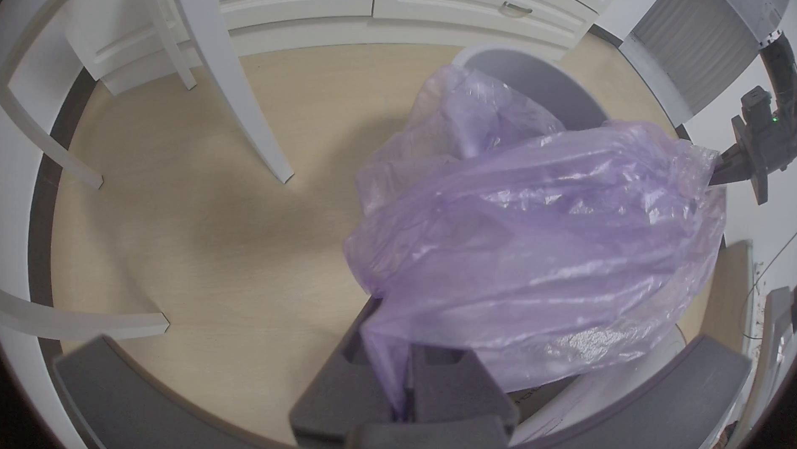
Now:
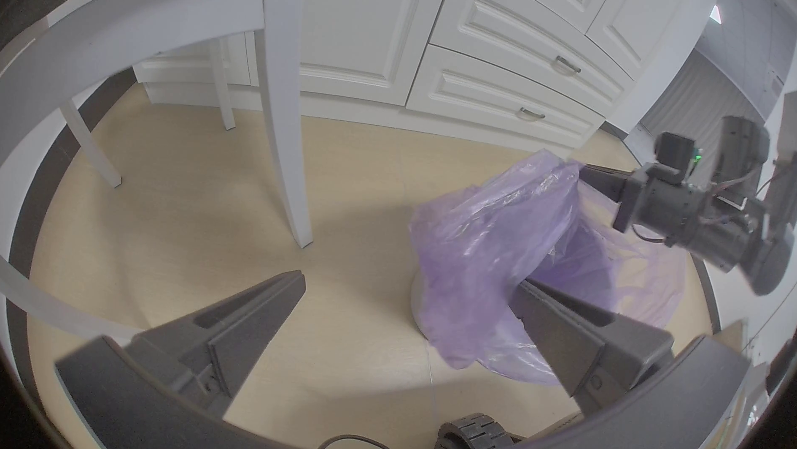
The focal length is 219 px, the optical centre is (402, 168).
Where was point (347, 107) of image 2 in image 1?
[308, 31]
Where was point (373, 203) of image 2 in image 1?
[353, 122]
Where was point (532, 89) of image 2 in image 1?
out of view
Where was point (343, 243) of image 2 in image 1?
[327, 169]
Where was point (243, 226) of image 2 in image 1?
[221, 177]
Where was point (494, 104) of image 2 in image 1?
[472, 0]
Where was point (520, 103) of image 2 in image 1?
out of view
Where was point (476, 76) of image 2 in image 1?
out of view
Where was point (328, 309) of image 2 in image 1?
[323, 241]
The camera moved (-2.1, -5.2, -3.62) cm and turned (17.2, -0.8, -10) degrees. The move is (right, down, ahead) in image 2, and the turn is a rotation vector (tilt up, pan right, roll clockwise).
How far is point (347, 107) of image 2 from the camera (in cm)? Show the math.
In image 1: (308, 31)
Lens distortion: too large to triangulate
Depth ≈ 56.1 cm
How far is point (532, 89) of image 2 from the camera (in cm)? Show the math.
In image 1: out of view, so can't triangulate
Depth ≈ 55.3 cm
